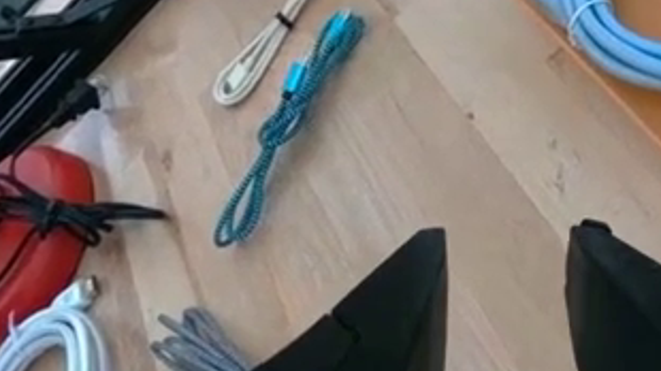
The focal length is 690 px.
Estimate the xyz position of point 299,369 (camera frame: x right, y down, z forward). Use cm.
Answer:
(-0.2, 1.6, 6.4)

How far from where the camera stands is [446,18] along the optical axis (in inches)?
14.67

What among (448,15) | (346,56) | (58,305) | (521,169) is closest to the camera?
(521,169)

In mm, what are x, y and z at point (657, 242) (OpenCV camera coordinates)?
(130, 23, 261)

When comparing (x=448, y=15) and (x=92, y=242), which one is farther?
(x=92, y=242)

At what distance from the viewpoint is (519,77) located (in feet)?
1.08

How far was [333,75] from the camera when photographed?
0.41 meters

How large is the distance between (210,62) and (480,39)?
0.22 meters

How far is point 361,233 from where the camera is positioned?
36.1 centimetres

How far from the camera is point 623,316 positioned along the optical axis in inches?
3.03

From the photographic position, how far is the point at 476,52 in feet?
1.15

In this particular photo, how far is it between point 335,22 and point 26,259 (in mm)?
269

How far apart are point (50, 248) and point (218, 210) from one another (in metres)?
0.14

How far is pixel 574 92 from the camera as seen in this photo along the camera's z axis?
30.6cm

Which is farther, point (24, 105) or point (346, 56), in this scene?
point (24, 105)

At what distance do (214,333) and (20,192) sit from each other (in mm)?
206

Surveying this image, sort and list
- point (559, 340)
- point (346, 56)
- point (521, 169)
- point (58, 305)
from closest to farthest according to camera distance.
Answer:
point (559, 340) → point (521, 169) → point (346, 56) → point (58, 305)

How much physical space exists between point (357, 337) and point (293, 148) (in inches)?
13.74

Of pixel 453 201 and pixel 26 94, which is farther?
pixel 26 94

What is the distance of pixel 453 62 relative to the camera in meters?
0.36

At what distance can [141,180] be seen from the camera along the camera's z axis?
1.649 feet

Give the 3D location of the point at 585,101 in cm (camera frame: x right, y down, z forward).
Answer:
(11.6, -3.8, 30.1)

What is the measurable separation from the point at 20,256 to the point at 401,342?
492mm
